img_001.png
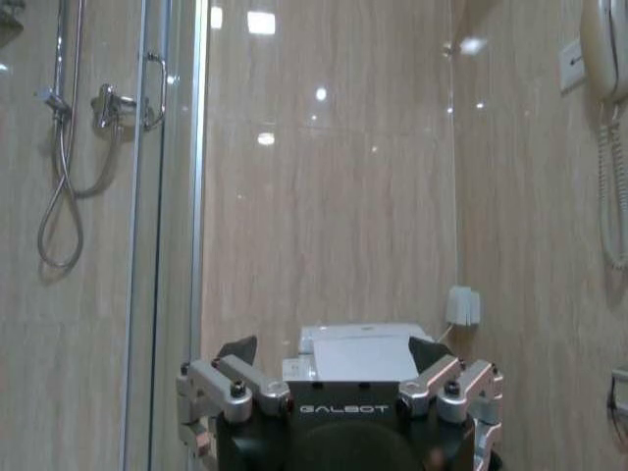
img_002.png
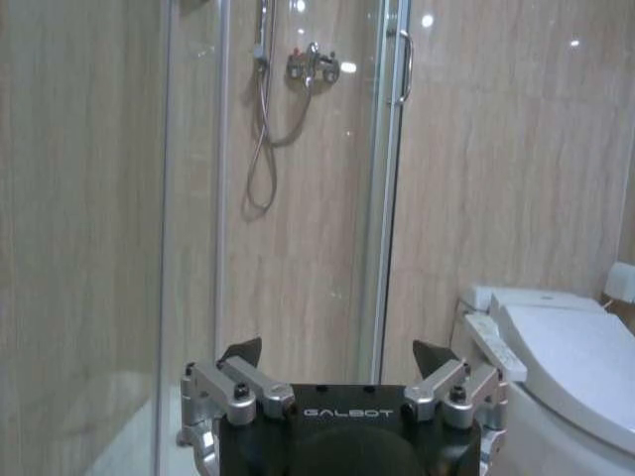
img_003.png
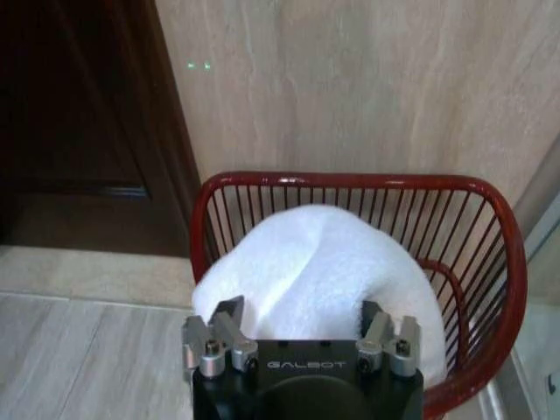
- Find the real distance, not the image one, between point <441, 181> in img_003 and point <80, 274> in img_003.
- 87.4 centimetres
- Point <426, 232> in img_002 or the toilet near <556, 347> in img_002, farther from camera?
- point <426, 232> in img_002
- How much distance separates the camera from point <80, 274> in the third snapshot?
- 77.0 centimetres
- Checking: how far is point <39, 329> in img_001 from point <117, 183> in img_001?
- 46.2 centimetres
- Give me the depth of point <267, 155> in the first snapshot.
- 131.1 centimetres
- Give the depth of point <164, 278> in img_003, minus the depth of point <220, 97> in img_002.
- 17.3 centimetres
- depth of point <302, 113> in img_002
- 131.5 centimetres
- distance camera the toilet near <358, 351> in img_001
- 93.8 centimetres
